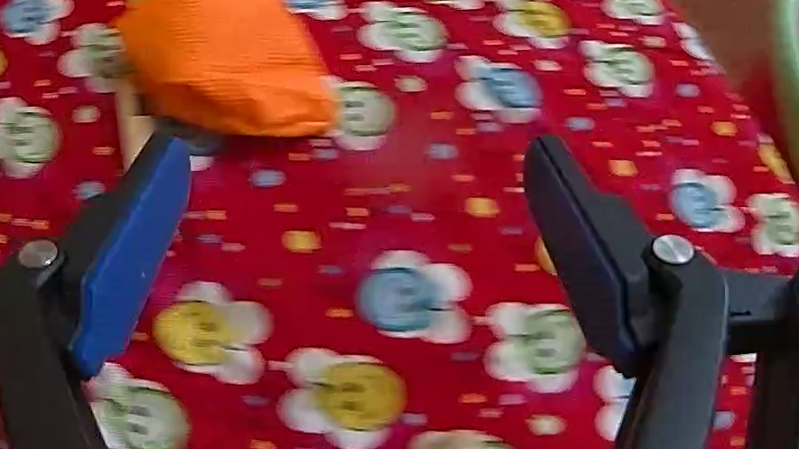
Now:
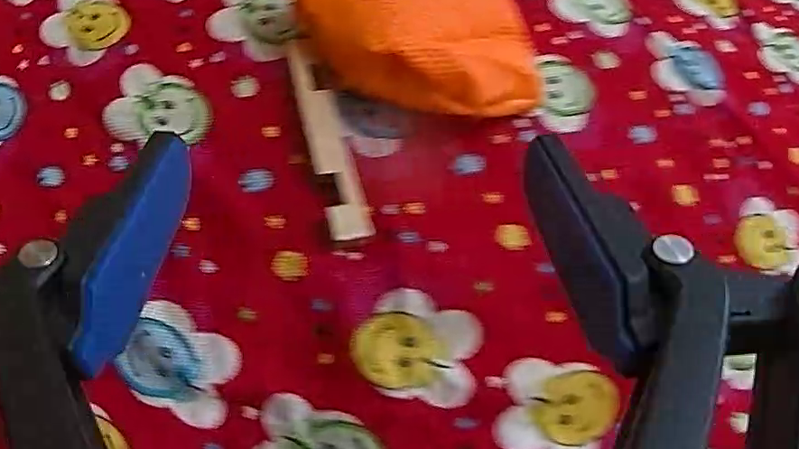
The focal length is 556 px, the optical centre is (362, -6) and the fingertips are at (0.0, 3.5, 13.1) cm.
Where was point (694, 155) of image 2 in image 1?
[496, 170]
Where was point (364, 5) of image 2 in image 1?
[166, 44]
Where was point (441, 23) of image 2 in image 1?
[235, 57]
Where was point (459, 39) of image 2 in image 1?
[251, 70]
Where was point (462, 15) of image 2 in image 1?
[257, 49]
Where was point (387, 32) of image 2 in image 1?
[183, 67]
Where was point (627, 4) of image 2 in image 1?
[442, 31]
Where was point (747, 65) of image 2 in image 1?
[570, 82]
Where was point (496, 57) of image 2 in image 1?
[286, 85]
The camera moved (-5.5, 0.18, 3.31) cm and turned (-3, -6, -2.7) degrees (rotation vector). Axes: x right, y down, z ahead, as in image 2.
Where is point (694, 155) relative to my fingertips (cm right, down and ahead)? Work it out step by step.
Match in image 1: (496, 170)
Lens distortion: too large to triangulate
Estimated depth ≈ 18.4 cm
Right of the camera ≈ 13.1 cm
Down from the camera ≈ 6.3 cm
From the fingertips = (right, down, depth) - fingertips = (13.1, 6.3, 18.4) - (0.0, 3.5, 13.1) = (13.1, 2.8, 5.3) cm
Between the fingers? no
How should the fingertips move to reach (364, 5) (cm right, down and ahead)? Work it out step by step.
Match in image 1: (166, 44)
Lens distortion: small
With the camera's turn undone = (166, 44) rotated by (3, 6, 2.7) degrees = (228, 6)
Parallax in x = 228 - 364 = -136 px
Pixels from centre = 228 - 362 = -134 px
Depth = (focal length × move right - pixels from centre × move ahead) / parallax = (556 × (-5.5) - (-134) × 3.31) / (-136) = (-3058 - (-443.54)) / (-136) = -2614.46 / (-136) = 19.2 cm
Right of the camera = (x - centre x) × depth / focal length = (364 - 362) × 19.2 / 556 = 0.1 cm
Down from the camera = (y - centre y) × depth / focal length = (5 - (-6)) × 19.2 / 556 = 0.4 cm
From the fingertips = (right, down, depth) - fingertips = (0.1, 0.4, 19.2) - (0.0, 3.5, 13.1) = (0.1, -3.1, 6.1) cm
Between the fingers? no
